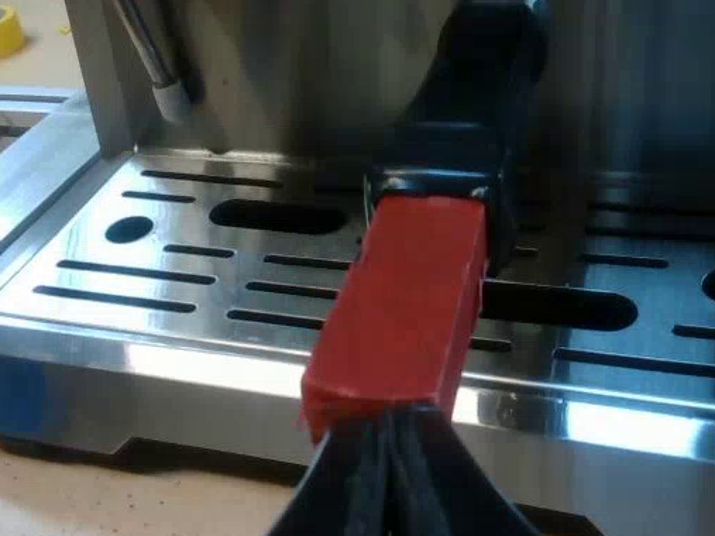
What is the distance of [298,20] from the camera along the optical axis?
341 millimetres

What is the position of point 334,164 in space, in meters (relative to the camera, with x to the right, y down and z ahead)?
(-0.010, -0.044, 0.368)

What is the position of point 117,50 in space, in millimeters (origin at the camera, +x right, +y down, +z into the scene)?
(-103, -93, 374)

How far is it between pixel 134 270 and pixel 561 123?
171 mm

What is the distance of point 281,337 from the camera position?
0.283 metres

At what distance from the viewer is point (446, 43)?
0.207 meters

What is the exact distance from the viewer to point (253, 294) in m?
0.304

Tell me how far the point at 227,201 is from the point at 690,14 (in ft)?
0.614

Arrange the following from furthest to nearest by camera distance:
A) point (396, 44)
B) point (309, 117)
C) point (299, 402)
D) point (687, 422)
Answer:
point (309, 117)
point (396, 44)
point (299, 402)
point (687, 422)

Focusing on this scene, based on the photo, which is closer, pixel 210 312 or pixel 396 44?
pixel 210 312

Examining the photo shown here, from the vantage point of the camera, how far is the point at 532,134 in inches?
13.17

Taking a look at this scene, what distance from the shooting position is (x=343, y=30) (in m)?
0.337

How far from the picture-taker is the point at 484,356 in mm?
263

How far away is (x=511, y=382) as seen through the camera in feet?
0.832

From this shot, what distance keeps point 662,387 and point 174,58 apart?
23.7 cm

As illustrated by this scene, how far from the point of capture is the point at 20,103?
20.45 inches

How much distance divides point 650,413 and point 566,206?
0.346 ft

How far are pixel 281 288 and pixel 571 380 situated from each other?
109 mm

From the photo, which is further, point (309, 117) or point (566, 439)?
point (309, 117)

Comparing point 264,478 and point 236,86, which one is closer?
point 264,478

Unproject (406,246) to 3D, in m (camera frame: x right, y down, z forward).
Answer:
(0.008, -0.004, 0.146)

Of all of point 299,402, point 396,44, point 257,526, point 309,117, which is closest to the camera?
point 299,402

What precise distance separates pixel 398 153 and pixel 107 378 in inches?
6.57
